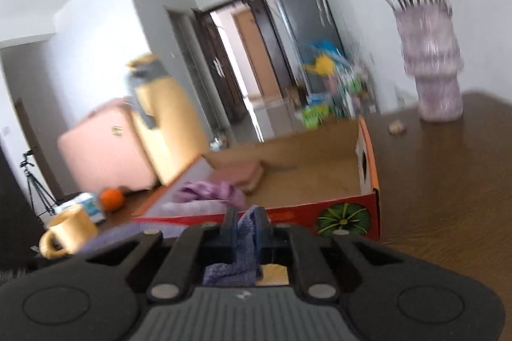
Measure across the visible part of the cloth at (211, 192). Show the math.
Actual span ~ 11.0 cm
Edges: (179, 189), (245, 197)
Apparent span = sqrt((245 - 179)**2 + (197 - 189)**2) = 66 px
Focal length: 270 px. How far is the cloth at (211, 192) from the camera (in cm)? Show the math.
Distance = focal length * actual span / apparent span = 270 * 11.0 / 66 = 45.0 cm
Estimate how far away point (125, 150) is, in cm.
62.9
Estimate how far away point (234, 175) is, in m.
0.49
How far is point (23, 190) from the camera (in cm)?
50.3
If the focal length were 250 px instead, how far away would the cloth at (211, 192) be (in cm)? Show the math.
Distance = focal length * actual span / apparent span = 250 * 11.0 / 66 = 41.7 cm
